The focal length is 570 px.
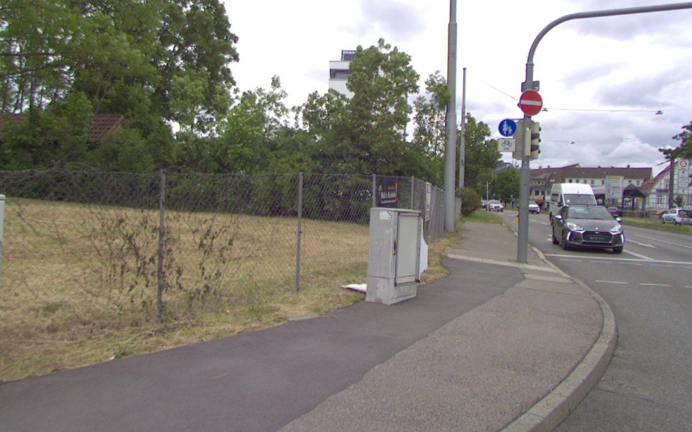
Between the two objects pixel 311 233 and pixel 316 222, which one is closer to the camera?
pixel 311 233

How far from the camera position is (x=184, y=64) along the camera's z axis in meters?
30.7

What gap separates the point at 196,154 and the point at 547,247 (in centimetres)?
1351

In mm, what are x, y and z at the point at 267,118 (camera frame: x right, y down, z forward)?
(-3094, -3731, 22288)

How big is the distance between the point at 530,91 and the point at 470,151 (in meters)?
37.5

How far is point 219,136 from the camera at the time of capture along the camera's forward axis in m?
21.6

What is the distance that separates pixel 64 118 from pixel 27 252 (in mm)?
15662

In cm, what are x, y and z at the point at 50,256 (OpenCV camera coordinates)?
(-438, 59, 811)

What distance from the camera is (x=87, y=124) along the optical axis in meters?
22.2

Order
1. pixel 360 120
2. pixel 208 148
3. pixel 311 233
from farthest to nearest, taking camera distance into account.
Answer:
pixel 208 148 > pixel 360 120 > pixel 311 233

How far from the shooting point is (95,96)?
22.6m

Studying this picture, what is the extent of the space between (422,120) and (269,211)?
6.45 meters

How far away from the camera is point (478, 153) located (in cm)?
5127

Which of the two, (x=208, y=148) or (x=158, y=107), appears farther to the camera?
(x=158, y=107)

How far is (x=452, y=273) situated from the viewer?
974cm

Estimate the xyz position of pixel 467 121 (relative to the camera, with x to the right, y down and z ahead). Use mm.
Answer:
(10567, -8028, 51295)

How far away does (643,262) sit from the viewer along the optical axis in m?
15.4

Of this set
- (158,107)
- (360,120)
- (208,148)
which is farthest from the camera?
(158,107)

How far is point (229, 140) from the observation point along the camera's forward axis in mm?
21683

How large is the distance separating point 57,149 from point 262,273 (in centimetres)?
1908

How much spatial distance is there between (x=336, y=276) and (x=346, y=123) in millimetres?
12188

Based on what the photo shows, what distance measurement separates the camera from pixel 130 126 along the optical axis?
88.5 ft

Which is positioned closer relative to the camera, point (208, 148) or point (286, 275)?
point (286, 275)
